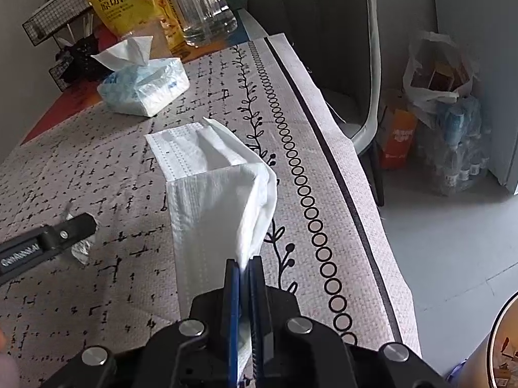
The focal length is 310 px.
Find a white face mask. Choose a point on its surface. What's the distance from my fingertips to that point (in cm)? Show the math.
Where the fingertips would meet: at (241, 272), depth ≈ 12.9 cm
White face mask: at (212, 188), depth ≈ 14.8 cm
Ahead = object depth − fingertip depth = 14.8 − 12.9 = 1.9 cm
Right of the fingertips ≈ -1.4 cm
Down from the fingertips ≈ -3.5 cm
Distance = √(ahead² + right² + down²) = √(1.9² + (-1.4)² + (-3.5)²) = 4.2 cm
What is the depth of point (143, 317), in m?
0.193
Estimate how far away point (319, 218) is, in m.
0.207
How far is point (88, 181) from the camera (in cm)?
35.7
